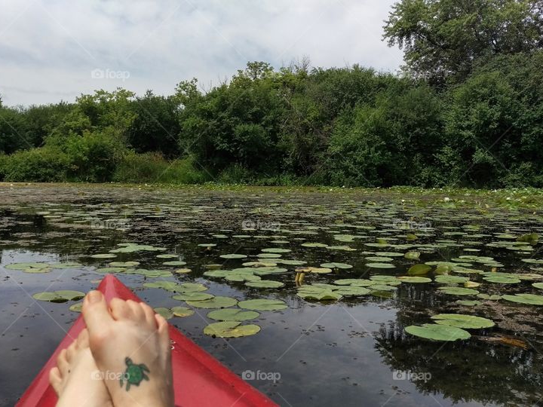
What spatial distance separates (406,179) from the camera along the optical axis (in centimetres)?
1651

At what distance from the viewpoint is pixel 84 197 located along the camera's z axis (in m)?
8.77

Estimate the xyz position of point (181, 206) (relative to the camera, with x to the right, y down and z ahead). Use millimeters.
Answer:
(-1347, 50, 6938)

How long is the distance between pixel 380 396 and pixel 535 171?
55.2 feet

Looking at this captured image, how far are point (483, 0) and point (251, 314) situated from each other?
72.1 ft

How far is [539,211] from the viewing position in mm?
7462

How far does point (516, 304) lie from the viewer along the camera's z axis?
7.19 feet

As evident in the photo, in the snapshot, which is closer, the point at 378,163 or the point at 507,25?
the point at 378,163

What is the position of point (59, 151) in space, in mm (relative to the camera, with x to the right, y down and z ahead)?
(-8928, -2173, 19283)

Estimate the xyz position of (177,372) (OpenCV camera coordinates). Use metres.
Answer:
(-0.21, 0.38, 1.04)

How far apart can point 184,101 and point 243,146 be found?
3.66 m

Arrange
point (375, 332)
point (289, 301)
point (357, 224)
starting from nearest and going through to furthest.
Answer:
point (375, 332) < point (289, 301) < point (357, 224)

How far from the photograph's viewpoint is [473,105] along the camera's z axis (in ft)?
52.9

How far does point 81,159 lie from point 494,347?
1855 centimetres

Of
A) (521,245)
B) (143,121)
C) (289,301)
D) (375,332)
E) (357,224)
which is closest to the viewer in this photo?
(375,332)

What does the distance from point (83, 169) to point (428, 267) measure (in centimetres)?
1810

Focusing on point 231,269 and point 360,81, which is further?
point 360,81

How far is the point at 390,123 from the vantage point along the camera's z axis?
52.2 feet

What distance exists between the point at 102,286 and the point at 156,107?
84.4ft

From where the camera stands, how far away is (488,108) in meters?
15.6

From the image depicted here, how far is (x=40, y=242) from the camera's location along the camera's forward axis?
3.53 m

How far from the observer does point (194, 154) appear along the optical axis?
56.0ft

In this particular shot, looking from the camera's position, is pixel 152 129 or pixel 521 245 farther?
pixel 152 129
